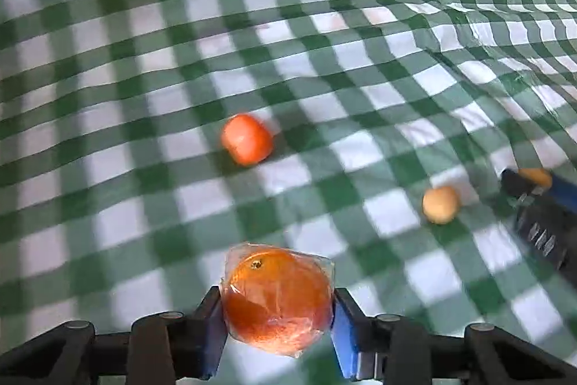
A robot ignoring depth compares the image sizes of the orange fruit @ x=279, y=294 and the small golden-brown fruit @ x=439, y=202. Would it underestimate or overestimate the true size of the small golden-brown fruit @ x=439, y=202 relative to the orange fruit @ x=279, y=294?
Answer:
Underestimate
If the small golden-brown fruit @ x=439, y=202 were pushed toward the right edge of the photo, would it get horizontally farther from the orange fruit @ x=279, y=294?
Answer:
Yes
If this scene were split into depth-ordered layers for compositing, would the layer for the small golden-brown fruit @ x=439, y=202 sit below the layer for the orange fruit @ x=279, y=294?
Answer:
Yes
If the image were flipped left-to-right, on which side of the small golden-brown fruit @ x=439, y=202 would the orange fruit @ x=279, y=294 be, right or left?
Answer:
Right
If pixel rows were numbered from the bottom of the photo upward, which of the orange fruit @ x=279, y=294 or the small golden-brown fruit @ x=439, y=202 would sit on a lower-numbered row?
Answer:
The orange fruit
